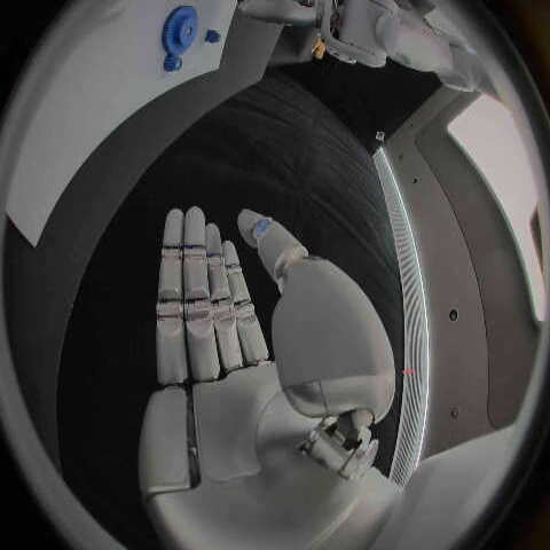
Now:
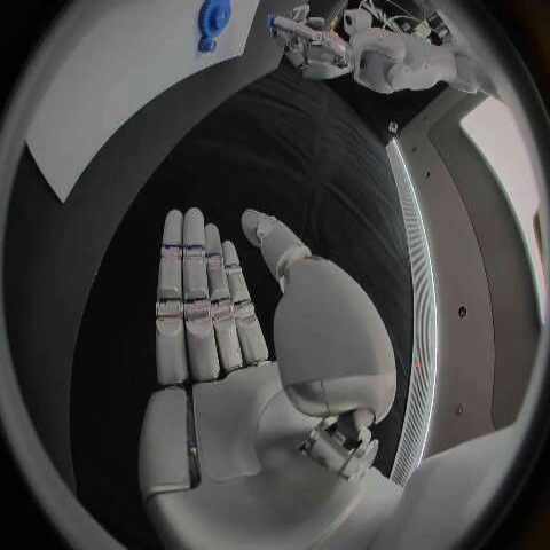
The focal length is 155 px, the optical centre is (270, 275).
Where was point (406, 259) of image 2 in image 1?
[394, 266]
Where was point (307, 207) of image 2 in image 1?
[293, 221]
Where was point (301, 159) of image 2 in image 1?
[287, 172]
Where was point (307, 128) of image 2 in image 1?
[293, 140]
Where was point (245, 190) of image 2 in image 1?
[230, 206]
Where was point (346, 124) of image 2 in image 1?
[333, 134]
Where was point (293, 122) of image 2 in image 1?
[280, 133]
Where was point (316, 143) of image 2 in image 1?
[303, 155]
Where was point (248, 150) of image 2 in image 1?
[232, 164]
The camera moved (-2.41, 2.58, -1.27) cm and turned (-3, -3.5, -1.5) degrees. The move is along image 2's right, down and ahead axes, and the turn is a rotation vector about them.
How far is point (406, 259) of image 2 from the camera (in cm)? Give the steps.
In image 1: (394, 266)
Lens distortion: too large to triangulate
Depth by eye ≈ 131.0 cm
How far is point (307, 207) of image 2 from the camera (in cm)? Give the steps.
In image 1: (293, 221)
Lens distortion: too large to triangulate
Depth by eye ≈ 87.2 cm
